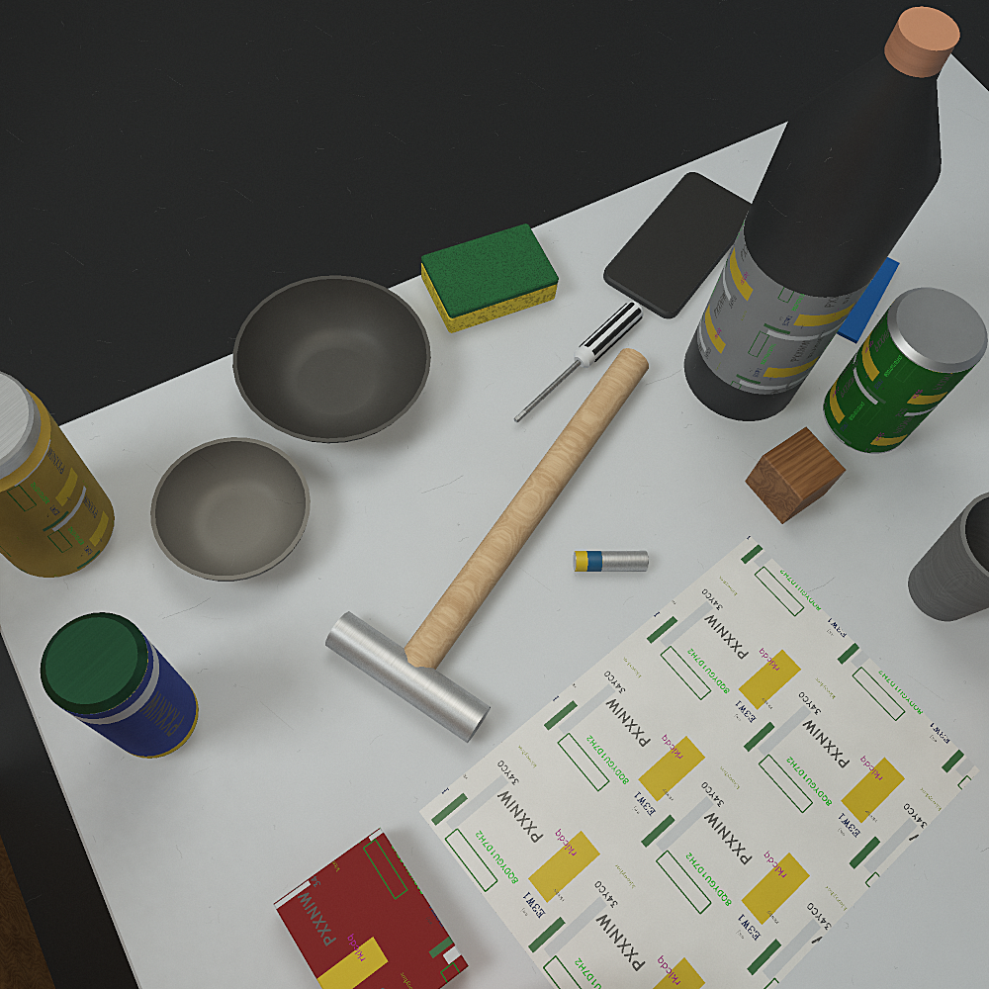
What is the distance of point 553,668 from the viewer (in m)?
0.648

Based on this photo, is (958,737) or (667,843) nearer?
(667,843)

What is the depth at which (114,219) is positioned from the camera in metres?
1.564

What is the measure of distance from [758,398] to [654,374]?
0.273ft

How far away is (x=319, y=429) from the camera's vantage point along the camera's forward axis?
700mm

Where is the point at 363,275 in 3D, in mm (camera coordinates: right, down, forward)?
(-207, -346, 1550)

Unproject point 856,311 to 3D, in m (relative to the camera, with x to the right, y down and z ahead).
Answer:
(0.289, -0.146, 0.783)

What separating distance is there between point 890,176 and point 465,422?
1.077 feet

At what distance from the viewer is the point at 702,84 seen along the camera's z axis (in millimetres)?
1776

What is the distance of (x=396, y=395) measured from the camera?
71.4 cm

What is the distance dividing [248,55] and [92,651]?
1517 millimetres

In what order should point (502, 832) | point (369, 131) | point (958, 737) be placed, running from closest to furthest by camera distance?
point (502, 832), point (958, 737), point (369, 131)

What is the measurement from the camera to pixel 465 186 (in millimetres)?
1640

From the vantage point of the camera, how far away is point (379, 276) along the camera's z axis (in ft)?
5.091

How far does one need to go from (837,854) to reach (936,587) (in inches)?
7.24

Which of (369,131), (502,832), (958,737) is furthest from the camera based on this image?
(369,131)

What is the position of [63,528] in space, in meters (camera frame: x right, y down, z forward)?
(-0.263, 0.021, 0.600)

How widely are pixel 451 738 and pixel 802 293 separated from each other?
0.352m

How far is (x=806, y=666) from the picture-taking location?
0.660 metres

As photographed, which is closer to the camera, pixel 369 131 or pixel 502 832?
pixel 502 832

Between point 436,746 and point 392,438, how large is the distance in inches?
8.75

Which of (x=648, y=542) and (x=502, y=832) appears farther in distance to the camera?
(x=648, y=542)

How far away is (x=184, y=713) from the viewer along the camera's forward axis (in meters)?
0.583
